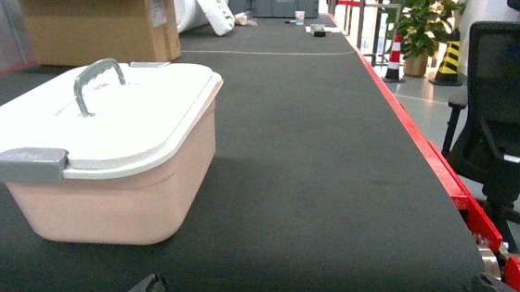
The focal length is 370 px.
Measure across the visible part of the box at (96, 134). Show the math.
Real size ~ 22.8 cm
Edge pixels: (91, 242), (101, 60)
Size in the image = sqrt((101 - 91)**2 + (242 - 60)**2) = 182 px
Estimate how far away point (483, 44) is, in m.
1.272
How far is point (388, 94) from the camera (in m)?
1.074
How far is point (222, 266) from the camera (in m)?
0.463
